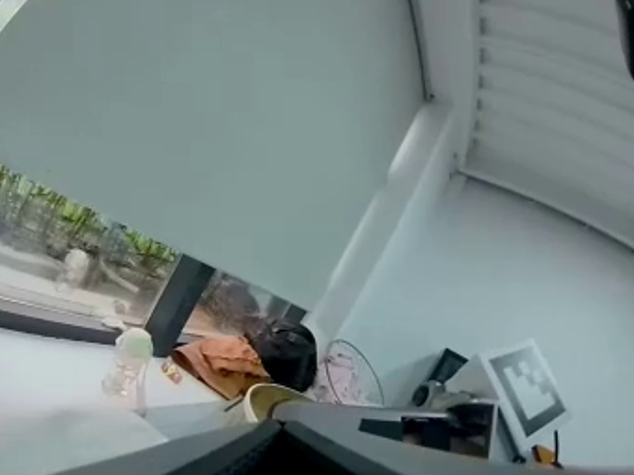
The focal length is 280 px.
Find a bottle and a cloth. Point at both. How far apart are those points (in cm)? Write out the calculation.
Bottle: pixel (124, 380), depth ≈ 65.9 cm
Cloth: pixel (228, 366), depth ≈ 107.7 cm
Offset across the image ≈ 21.8 cm
Depth offset = 107.7 − 65.9 = 41.8 cm
Straight-line distance = √(offset across the image² + depth offset²) = √(21.8² + 41.8²) = 47.1 cm
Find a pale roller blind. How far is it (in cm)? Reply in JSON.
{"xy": [211, 81], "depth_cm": 65.4}
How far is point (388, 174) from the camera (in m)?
1.796
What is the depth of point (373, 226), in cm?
175.1
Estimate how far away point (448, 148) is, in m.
2.020
